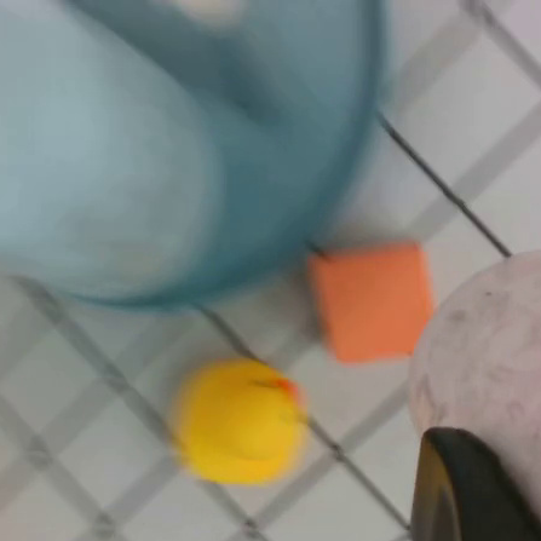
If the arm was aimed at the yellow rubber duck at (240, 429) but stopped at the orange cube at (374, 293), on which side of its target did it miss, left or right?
right

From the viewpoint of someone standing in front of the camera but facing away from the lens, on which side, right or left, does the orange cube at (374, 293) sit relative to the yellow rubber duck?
right

